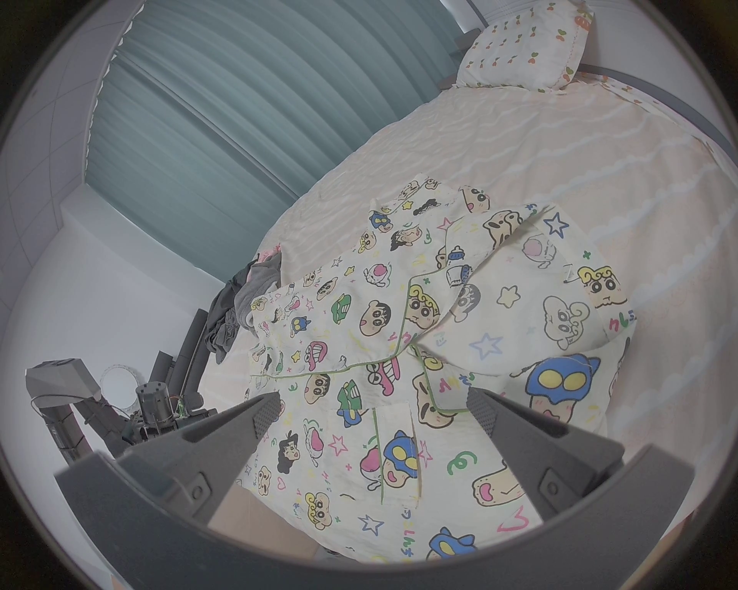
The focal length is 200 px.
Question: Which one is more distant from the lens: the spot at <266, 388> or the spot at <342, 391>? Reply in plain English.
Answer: In terms of distance to the camera, between the spot at <266, 388> and the spot at <342, 391> the larger belongs to the spot at <266, 388>.

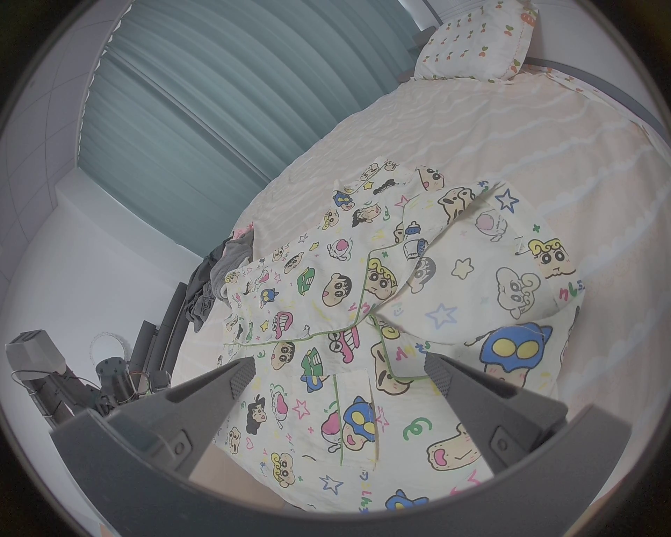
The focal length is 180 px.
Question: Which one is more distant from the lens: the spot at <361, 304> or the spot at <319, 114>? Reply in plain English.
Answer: In terms of distance to the camera, between the spot at <361, 304> and the spot at <319, 114> the larger belongs to the spot at <319, 114>.

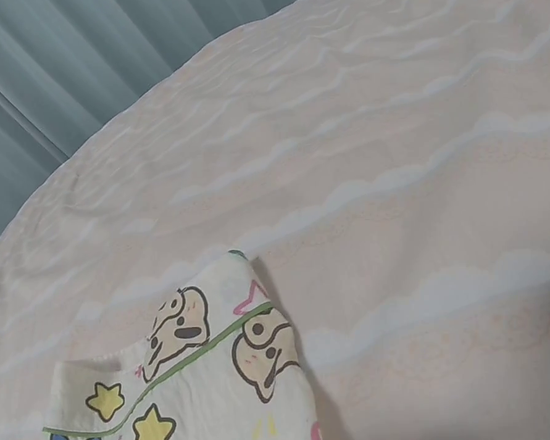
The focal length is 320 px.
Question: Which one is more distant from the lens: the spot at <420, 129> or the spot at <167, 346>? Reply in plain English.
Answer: In terms of distance to the camera, between the spot at <420, 129> and the spot at <167, 346> the larger belongs to the spot at <420, 129>.

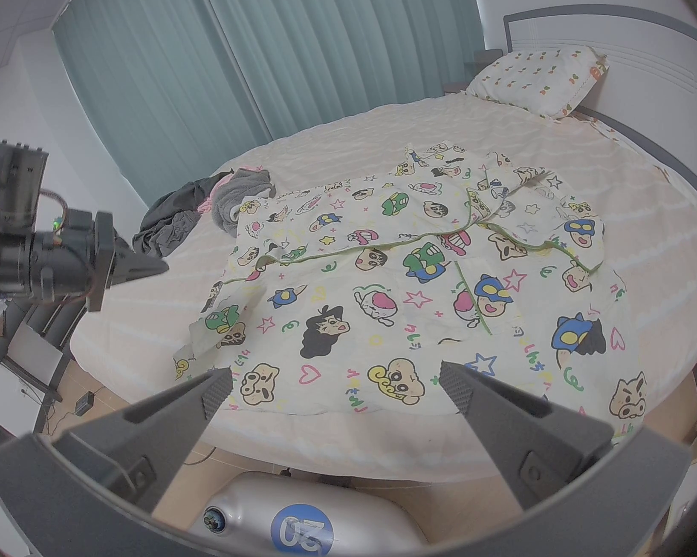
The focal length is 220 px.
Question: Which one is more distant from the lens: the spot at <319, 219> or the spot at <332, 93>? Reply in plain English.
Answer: In terms of distance to the camera, between the spot at <319, 219> and the spot at <332, 93> the larger belongs to the spot at <332, 93>.

